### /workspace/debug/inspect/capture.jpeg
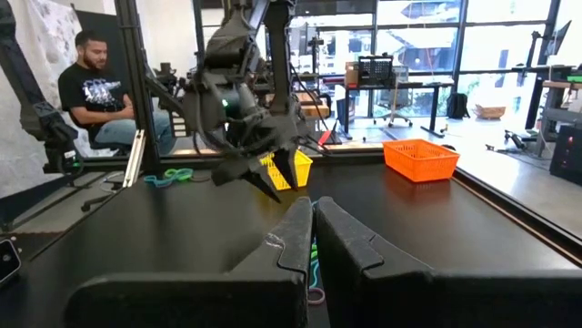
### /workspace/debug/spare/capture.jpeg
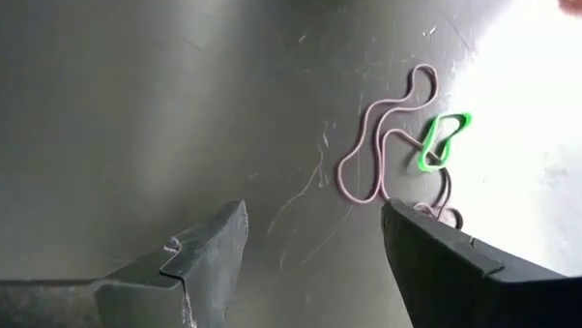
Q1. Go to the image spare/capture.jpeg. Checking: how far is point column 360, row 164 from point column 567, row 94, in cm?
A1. roughly 28.1 cm

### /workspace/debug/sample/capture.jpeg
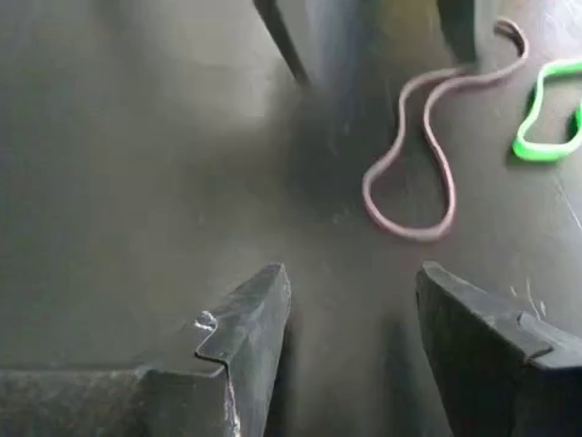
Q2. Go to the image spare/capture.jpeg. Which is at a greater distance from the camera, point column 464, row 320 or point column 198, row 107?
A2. point column 198, row 107

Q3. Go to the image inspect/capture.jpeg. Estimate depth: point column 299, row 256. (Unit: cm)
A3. roughly 6.5 cm

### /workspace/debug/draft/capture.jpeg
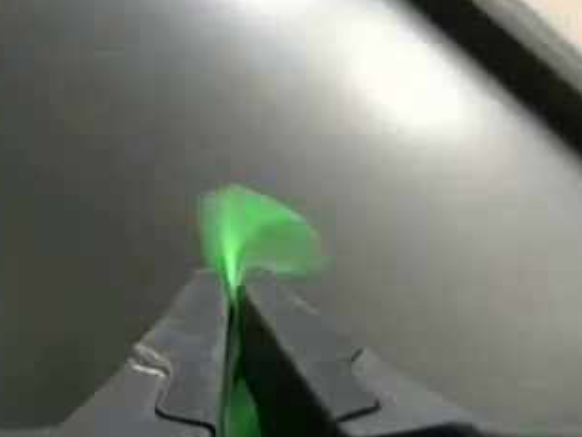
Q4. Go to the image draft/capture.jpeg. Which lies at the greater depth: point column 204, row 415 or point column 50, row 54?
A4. point column 50, row 54

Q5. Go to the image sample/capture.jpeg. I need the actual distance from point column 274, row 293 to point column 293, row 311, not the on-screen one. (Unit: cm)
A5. roughly 4.7 cm

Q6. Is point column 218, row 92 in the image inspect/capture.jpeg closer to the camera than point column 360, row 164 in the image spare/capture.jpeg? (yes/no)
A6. no

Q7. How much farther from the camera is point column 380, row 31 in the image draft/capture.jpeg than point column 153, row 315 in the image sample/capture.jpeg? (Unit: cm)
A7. 16.9 cm

